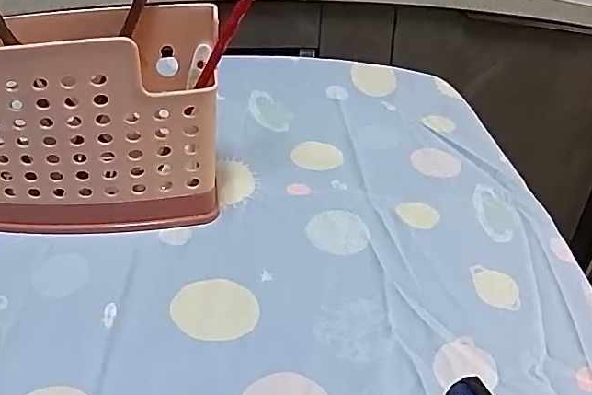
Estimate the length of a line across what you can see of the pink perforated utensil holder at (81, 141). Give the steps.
True size ≈ 15.8 cm
Edge pixels: (74, 10), (88, 231)
Apparent size = sqrt((88 - 74)^2 + (231 - 10)^2) = 221 px
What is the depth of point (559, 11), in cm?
77.1
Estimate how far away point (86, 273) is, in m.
0.37
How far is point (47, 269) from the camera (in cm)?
37.6
